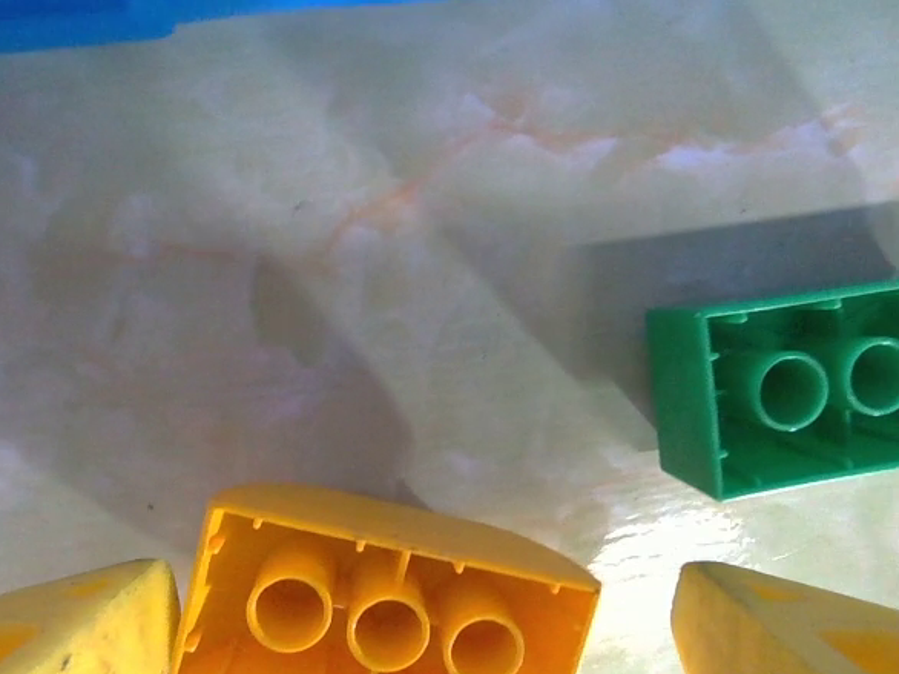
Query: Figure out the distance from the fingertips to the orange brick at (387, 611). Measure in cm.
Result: Approx. 1.7 cm.
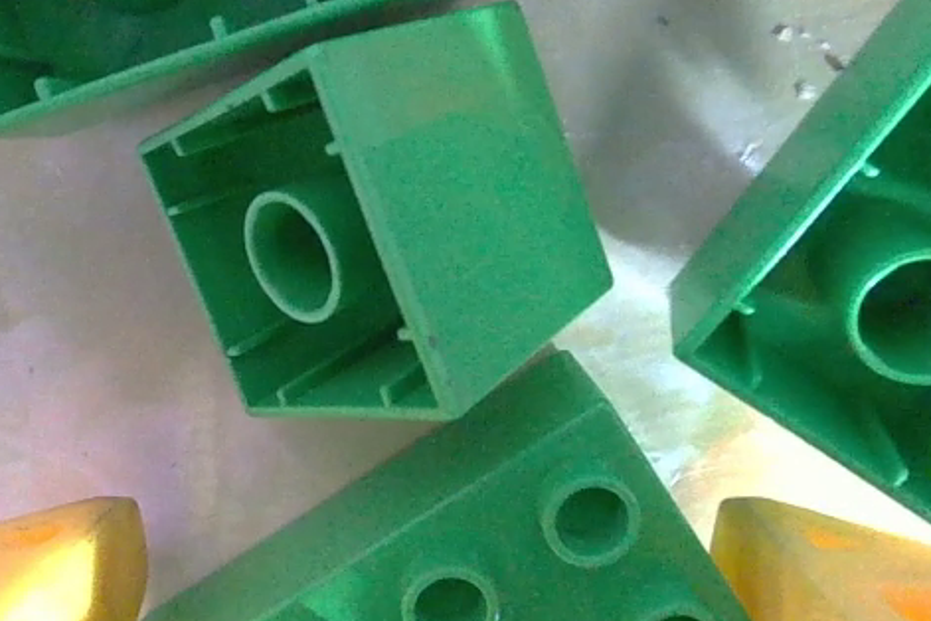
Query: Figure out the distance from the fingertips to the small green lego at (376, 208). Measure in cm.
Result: Approx. 4.7 cm.
